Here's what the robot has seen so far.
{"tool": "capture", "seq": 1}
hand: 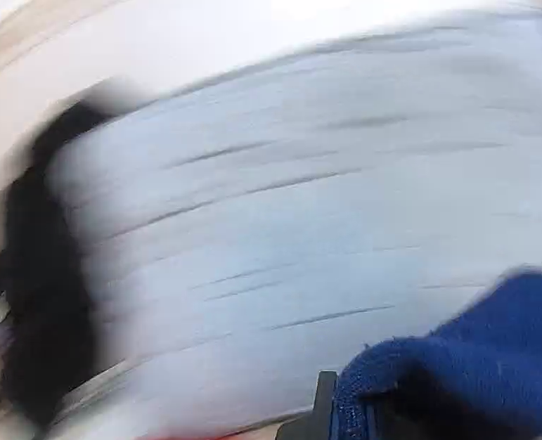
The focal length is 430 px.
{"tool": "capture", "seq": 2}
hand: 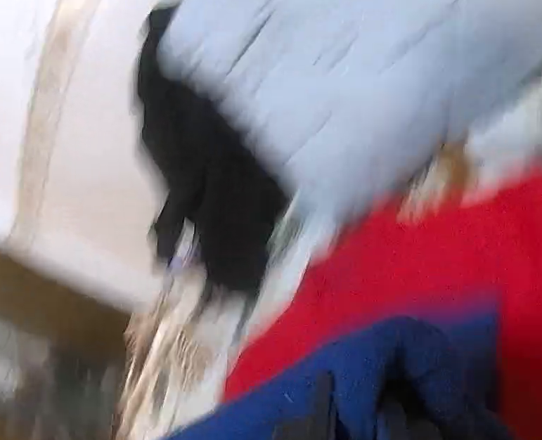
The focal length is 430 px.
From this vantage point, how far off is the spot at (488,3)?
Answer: 26.1 cm
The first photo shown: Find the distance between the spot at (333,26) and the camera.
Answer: 36.5 cm
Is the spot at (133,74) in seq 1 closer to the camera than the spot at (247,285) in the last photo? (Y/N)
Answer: Y
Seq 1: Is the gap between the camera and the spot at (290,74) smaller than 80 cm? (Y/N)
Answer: Y
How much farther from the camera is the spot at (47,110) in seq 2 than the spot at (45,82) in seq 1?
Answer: 54.0 cm
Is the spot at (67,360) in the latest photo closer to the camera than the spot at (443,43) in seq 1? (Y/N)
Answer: N
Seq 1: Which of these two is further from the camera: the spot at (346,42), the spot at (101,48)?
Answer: the spot at (101,48)
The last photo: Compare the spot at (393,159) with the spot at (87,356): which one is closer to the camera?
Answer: the spot at (393,159)
